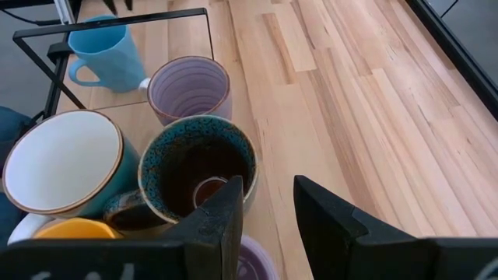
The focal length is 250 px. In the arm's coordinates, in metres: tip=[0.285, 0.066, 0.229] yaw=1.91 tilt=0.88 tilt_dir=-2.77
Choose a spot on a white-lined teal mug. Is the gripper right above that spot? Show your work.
White-lined teal mug: at (63, 159)
Going straight down, the gripper lands at: (262, 252)
Offset right in the image ≈ -0.165 m
Offset up in the image ≈ 0.053 m
Image right, in the arm's axes = (cos(yaw), sin(yaw)) = (cos(1.91), sin(1.91)) = (-0.333, 0.943)
Image up, in the arm's axes = (-sin(yaw), cos(yaw)) = (-0.943, -0.333)
Move = offset right × image right + offset up × image up = -0.165 × (-0.333, 0.943) + 0.053 × (-0.943, -0.333) = (0.005, -0.173) m
New position = tip + move = (0.285, 0.066) + (0.005, -0.173) = (0.290, -0.107) m
Length of the move = √(0.005² + (-0.173)²) = 0.173 m
Lined up (within 0.02 m)? 0.173 ≥ 0.02, so no
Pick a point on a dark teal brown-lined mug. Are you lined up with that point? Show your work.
Dark teal brown-lined mug: at (198, 162)
Going straight down, the gripper lands at: (262, 252)
Offset right in the image ≈ -0.072 m
Offset up in the image ≈ 0.084 m
Image right, in the arm's axes = (cos(yaw), sin(yaw)) = (cos(1.91), sin(1.91)) = (-0.333, 0.943)
Image up, in the arm's axes = (-sin(yaw), cos(yaw)) = (-0.943, -0.333)
Move = offset right × image right + offset up × image up = -0.072 × (-0.333, 0.943) + 0.084 × (-0.943, -0.333) = (-0.055, -0.096) m
New position = tip + move = (0.285, 0.066) + (-0.055, -0.096) = (0.230, -0.030) m
Length of the move = √((-0.055)² + (-0.096)²) = 0.111 m
Lined up (within 0.02 m)? 0.111 ≥ 0.02, so no
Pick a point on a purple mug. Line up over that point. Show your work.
Purple mug: at (189, 89)
Going straight down, the gripper lands at: (262, 252)
Offset right in the image ≈ -0.084 m
Offset up in the image ≈ 0.168 m
Image right, in the arm's axes = (cos(yaw), sin(yaw)) = (cos(1.91), sin(1.91)) = (-0.333, 0.943)
Image up, in the arm's axes = (-sin(yaw), cos(yaw)) = (-0.943, -0.333)
Move = offset right × image right + offset up × image up = -0.084 × (-0.333, 0.943) + 0.168 × (-0.943, -0.333) = (-0.130, -0.135) m
New position = tip + move = (0.285, 0.066) + (-0.130, -0.135) = (0.155, -0.069) m
Length of the move = √((-0.130)² + (-0.135)²) = 0.187 m
Already lined up (within 0.02 m)? 0.187 ≥ 0.02, so no
